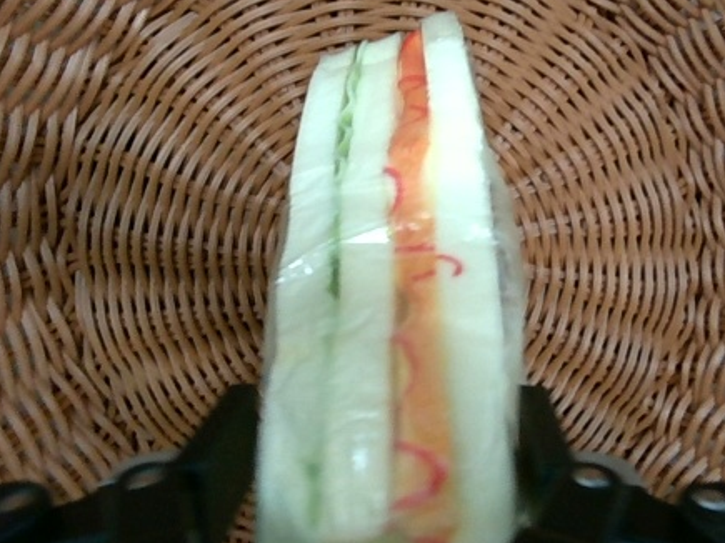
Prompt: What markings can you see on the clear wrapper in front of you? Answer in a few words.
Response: Curved red or pink lines

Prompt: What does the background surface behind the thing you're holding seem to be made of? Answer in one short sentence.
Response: It seems to be made of woven brown wicker.

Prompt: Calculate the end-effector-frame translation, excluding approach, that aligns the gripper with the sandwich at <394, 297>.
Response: Right by 2 millimeters, then up by 35 millimeters.

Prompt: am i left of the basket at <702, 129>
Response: Yes.

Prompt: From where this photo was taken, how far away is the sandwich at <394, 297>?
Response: 142 millimeters.

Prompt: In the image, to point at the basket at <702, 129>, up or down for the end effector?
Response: Up.

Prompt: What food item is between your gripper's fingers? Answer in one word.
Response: Sandwich

